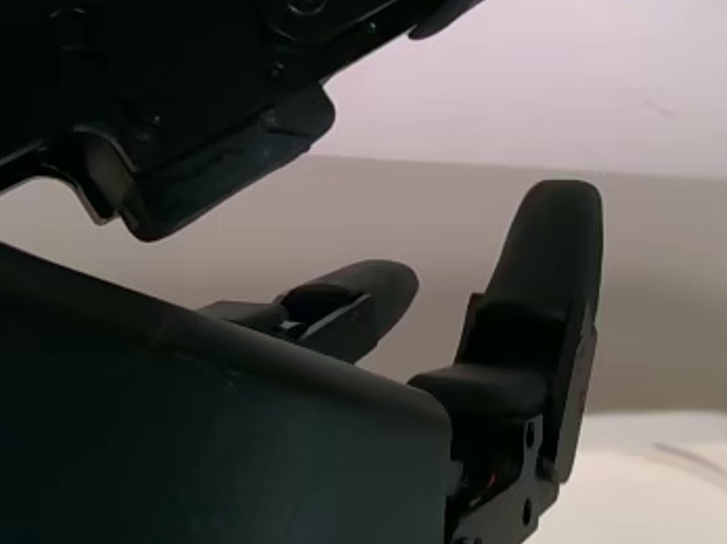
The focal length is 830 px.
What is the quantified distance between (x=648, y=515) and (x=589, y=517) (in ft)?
0.20

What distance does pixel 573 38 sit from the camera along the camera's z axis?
1.650 ft

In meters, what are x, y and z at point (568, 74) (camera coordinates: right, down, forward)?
(0.144, -0.139, 0.563)

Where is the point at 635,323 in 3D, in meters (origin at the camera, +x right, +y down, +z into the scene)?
(0.267, 0.050, 0.807)

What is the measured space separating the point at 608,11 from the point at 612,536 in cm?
50.7

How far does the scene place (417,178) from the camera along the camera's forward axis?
78.0 centimetres

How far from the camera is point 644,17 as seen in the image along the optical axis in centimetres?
47.5

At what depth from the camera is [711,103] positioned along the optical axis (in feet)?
2.03

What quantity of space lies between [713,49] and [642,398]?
38.5 centimetres

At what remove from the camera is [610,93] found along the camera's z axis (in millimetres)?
597

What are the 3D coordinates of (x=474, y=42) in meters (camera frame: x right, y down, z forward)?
(0.070, -0.145, 0.509)

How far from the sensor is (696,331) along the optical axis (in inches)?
32.01

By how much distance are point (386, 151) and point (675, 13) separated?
32.3 cm

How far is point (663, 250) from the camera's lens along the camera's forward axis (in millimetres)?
815

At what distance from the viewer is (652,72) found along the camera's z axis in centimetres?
56.0

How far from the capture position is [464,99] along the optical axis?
611 mm
